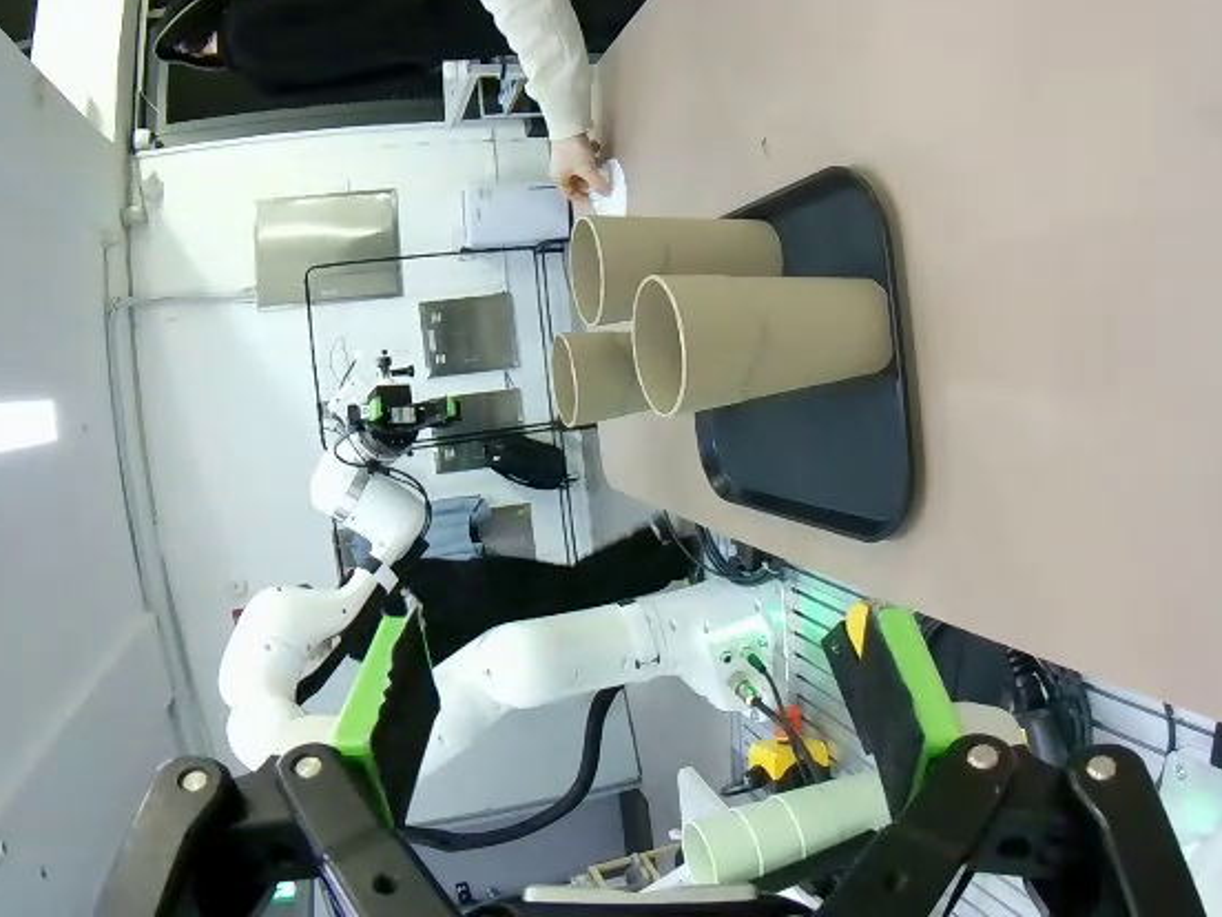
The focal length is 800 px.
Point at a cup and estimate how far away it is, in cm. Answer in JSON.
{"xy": [616, 251], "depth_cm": 57.1}
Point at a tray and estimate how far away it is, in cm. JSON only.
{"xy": [824, 452], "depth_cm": 61.4}
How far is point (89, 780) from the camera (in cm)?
253.1
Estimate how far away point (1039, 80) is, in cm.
35.6
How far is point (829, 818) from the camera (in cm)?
70.3
